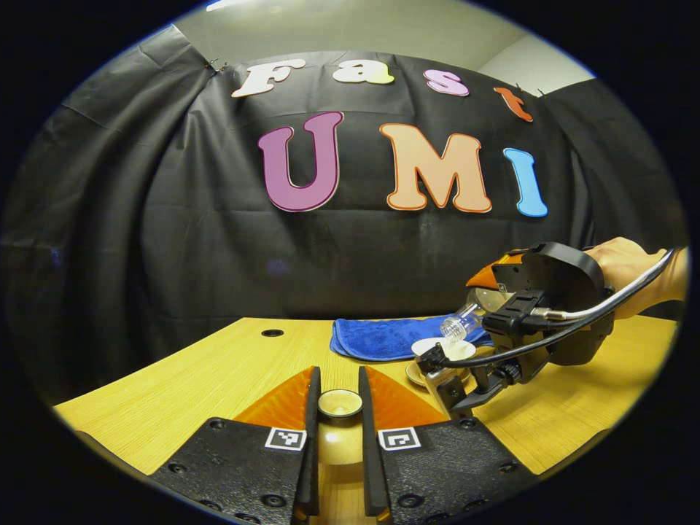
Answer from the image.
Prompt: Please report the distance between the lens and point (165, 391). [millimetres] A rough figure will do.
Response: 184

Prompt: Given the wooden table at (202, 386) and point (355, 295), return the one farther from the camera.
Response: point (355, 295)

Prompt: From where the camera stands, is the folded blue cloth at (377, 337) or point (246, 281) closer?
Response: folded blue cloth at (377, 337)

